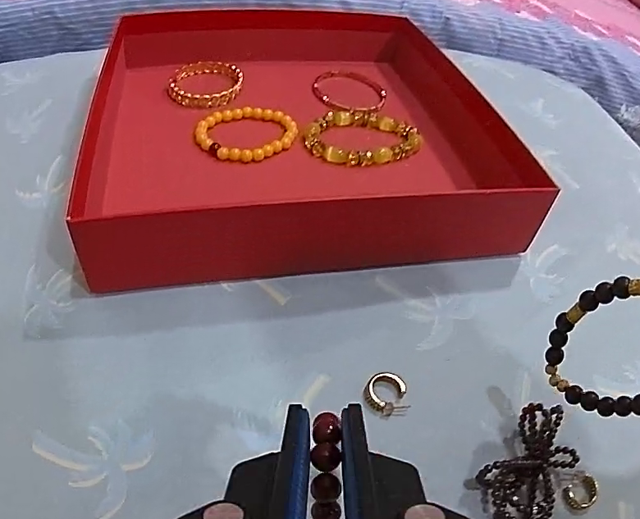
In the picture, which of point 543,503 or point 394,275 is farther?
point 394,275

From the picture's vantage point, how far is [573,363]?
23.6cm

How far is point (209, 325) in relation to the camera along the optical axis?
22.5 centimetres

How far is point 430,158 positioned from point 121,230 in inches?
8.50

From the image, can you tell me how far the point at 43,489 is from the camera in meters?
0.16

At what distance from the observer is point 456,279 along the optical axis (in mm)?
264

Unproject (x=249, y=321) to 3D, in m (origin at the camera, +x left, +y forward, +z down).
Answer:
(0.033, 0.229, 0.028)

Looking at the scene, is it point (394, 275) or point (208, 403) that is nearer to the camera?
point (208, 403)

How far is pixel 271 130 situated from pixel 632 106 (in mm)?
507

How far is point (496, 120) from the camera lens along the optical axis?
295mm

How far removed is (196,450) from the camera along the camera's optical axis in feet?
0.61

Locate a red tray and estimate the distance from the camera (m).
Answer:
(298,239), 0.229 m

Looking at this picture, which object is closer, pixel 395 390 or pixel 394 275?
pixel 395 390

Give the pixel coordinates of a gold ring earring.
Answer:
(386, 393)

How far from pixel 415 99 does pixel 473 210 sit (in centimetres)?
18.4

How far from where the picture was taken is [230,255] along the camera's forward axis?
0.743 feet

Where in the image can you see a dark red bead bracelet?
[325, 476]

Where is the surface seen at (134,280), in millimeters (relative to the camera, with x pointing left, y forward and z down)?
(87, 225, 9)

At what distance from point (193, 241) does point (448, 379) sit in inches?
5.12

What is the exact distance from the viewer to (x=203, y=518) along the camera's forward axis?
75 millimetres
